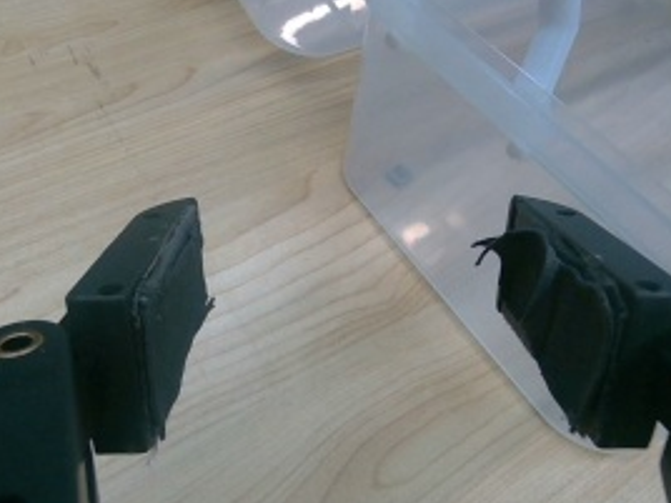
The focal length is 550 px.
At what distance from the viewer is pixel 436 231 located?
21.1 centimetres

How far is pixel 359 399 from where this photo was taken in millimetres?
198

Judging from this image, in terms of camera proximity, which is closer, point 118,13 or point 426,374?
point 426,374

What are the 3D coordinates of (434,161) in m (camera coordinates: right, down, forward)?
(0.035, -0.032, 0.196)

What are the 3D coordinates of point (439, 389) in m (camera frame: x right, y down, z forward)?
(0.038, 0.051, 0.204)

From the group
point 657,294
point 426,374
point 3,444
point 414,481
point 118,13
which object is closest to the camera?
point 3,444

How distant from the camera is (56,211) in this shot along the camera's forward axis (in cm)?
22.8

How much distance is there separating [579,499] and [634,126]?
0.216 meters

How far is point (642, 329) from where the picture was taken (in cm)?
7.6

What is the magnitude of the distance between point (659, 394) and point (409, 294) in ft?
0.490

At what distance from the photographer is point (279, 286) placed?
0.221 meters

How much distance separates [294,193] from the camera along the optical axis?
250 millimetres

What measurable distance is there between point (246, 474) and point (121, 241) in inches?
4.56

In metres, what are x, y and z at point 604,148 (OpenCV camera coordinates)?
(0.066, -0.025, 0.135)

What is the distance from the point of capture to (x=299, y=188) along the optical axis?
0.827 ft

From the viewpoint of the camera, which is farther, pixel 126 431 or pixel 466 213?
pixel 466 213

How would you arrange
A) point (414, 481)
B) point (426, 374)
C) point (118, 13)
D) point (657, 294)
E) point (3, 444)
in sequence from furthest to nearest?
point (118, 13) → point (426, 374) → point (414, 481) → point (657, 294) → point (3, 444)

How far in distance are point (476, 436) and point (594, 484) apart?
0.138ft

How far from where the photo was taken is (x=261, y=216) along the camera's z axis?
24.0 centimetres

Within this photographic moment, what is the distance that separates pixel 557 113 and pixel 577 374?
81 millimetres

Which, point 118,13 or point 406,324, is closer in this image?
point 406,324

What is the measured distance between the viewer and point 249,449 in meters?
0.182

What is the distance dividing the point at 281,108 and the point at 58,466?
0.249 metres
